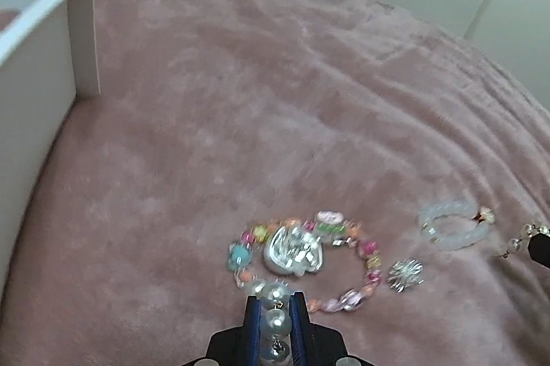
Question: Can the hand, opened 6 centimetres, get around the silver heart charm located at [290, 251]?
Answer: Yes.

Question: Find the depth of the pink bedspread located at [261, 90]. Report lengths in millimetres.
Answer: 244

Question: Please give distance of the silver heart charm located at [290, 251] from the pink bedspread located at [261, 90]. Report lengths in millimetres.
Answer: 143

